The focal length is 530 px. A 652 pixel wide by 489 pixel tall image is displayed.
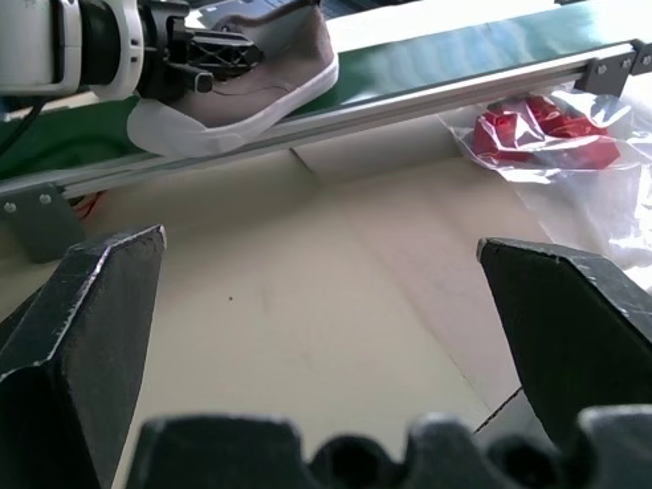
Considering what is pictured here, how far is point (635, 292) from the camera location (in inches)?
2.88

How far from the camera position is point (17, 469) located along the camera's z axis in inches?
2.22

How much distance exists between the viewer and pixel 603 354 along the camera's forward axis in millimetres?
71

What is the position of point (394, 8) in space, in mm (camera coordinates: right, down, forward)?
(86, -298, 654)

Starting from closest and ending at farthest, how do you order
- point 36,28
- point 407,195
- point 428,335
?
point 36,28 → point 428,335 → point 407,195

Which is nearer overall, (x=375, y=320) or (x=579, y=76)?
(x=375, y=320)

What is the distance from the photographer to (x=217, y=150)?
34.2 centimetres

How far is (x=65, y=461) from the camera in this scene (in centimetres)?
6.2

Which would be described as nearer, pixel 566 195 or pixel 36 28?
pixel 36 28

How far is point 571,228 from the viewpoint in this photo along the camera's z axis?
1.232 ft

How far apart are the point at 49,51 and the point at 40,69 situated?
1.1 cm

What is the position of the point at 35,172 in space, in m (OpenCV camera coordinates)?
(-0.192, -0.047, 0.328)

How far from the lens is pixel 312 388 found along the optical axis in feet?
0.979

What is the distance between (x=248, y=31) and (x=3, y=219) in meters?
0.211

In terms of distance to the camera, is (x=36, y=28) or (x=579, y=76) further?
(x=579, y=76)

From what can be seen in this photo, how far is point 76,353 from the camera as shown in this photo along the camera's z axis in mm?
60

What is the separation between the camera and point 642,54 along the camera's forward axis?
427mm

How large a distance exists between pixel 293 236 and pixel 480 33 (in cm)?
24.3

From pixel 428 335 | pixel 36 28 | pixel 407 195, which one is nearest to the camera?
pixel 36 28

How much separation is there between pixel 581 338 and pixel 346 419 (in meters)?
0.226

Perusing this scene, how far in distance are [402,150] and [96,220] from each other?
256 mm

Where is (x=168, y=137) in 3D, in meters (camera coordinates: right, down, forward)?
(-0.101, -0.069, 0.329)

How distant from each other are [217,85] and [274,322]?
0.160 metres
